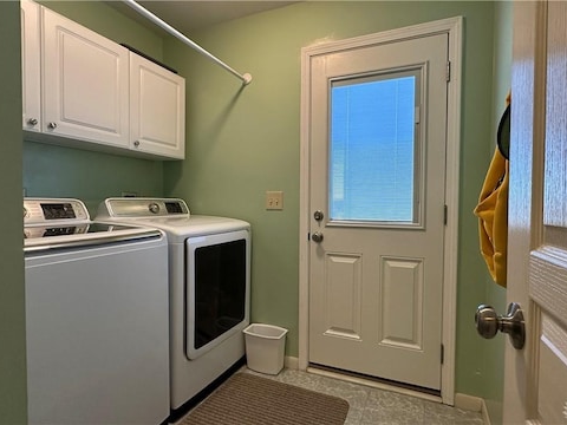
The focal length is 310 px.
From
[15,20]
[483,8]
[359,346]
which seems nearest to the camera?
[15,20]

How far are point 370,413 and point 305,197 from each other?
49.9 inches

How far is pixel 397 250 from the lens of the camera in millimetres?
1789

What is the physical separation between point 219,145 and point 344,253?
1198mm

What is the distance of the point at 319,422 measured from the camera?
1.58m

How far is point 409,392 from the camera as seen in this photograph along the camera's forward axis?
176cm

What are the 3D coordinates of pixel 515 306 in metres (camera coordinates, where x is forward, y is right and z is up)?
(0.56, 0.44, -0.18)

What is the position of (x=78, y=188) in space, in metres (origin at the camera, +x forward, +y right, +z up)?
(2.08, -1.29, 0.15)

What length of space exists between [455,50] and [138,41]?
2.13 metres

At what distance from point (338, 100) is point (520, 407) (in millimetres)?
1743

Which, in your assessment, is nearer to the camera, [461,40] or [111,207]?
[461,40]

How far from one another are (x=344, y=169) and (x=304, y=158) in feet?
0.88

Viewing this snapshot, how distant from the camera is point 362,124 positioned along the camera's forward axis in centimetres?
187

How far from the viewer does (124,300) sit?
53.7 inches

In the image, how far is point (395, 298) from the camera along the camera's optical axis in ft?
5.92

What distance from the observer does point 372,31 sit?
71.5 inches

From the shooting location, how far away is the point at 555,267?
0.42 metres

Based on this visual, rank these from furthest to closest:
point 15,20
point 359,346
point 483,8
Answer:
point 359,346
point 483,8
point 15,20

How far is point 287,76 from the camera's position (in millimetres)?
2066

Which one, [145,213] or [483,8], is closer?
[483,8]

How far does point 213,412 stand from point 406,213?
1.52 m

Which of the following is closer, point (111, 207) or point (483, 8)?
point (483, 8)

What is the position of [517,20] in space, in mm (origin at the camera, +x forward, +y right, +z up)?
(597, 475, 388)
